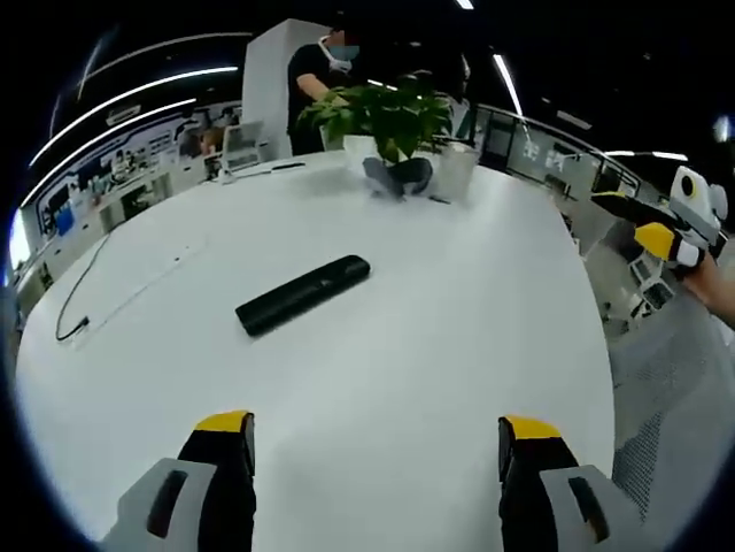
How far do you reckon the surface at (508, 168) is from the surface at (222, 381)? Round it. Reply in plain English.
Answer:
It comes to 693 cm.
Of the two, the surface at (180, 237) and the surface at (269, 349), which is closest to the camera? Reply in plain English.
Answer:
The nearer one is the surface at (269, 349).
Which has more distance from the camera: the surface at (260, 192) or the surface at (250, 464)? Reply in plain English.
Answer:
The surface at (260, 192) is more distant.
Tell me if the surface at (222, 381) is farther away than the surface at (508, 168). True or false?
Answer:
false
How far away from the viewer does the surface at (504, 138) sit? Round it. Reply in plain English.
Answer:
The camera is 466 cm from the surface at (504, 138).
